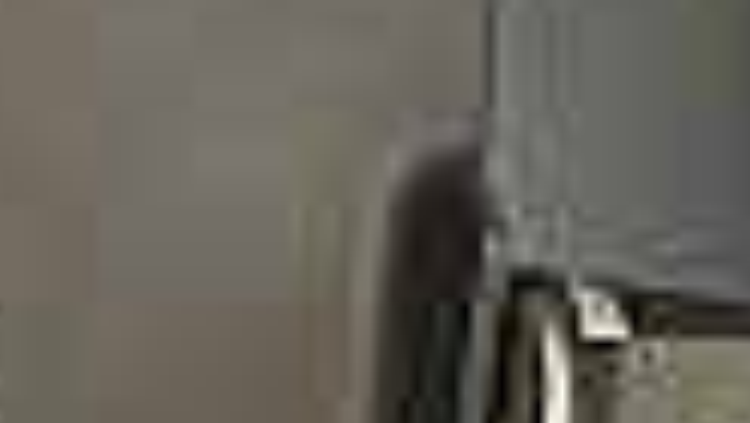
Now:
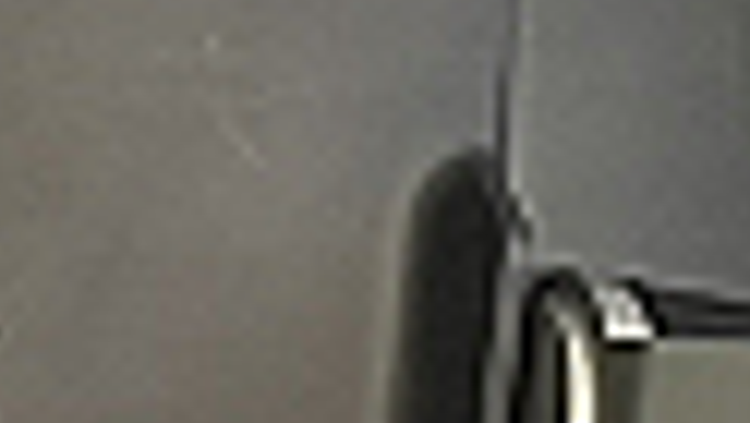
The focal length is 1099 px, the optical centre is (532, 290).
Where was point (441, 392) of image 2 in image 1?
[419, 392]
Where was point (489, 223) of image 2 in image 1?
[466, 222]
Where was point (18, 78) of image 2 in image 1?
out of view
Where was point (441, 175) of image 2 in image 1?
[418, 174]
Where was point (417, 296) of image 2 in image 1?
[395, 295]
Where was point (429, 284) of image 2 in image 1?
[408, 283]
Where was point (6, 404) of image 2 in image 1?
out of view
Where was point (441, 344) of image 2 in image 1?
[420, 344]
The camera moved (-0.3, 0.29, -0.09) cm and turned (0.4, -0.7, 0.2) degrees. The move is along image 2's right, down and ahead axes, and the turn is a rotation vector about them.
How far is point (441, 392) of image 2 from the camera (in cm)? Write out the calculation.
In image 1: (419, 392)
Lens distortion: small
Corrected for the turn = (419, 392) rotated by (-0.4, 0.7, -0.2) degrees = (433, 400)
Shift in x = 433 - 441 = -8 px, too small to triangulate
Estimated depth ≈ 42.0 cm
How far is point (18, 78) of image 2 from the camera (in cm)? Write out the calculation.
In image 1: out of view, so can't triangulate
Estimated depth ≈ 39.3 cm
